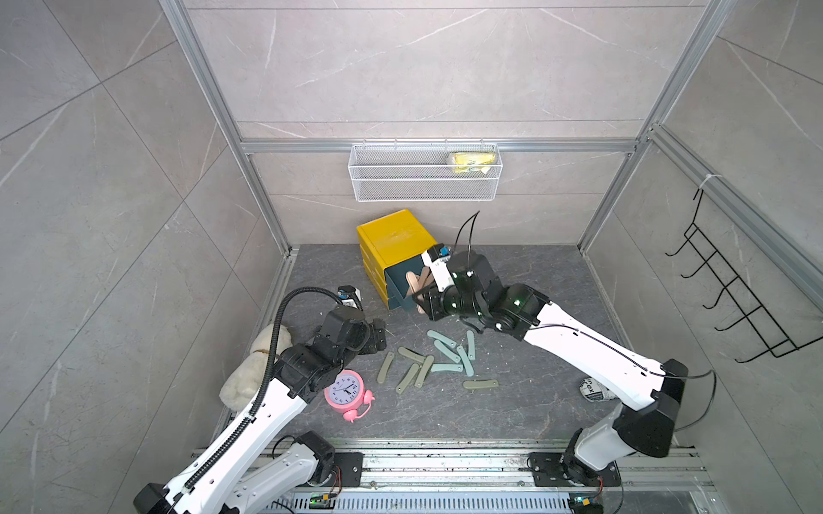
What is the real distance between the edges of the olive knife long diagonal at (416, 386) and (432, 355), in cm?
9.7
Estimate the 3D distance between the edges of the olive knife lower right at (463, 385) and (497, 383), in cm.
9.8
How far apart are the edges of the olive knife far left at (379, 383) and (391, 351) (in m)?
0.096
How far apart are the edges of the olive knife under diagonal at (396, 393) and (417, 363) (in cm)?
10.0
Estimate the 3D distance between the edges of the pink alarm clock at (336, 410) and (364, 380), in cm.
10.0
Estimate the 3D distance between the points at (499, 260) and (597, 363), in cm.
76.8
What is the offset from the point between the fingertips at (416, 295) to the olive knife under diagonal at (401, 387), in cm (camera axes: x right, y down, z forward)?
-4.2, 27.0, 16.4
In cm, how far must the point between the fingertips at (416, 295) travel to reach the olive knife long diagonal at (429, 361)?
29.6
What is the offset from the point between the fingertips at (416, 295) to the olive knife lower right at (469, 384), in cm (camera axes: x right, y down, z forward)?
15.0, 26.3, 16.9
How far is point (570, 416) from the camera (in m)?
0.835
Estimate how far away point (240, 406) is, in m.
0.798
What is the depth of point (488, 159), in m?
0.857
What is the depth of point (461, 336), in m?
0.983
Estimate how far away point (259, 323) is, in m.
1.079
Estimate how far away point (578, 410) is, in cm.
84.2
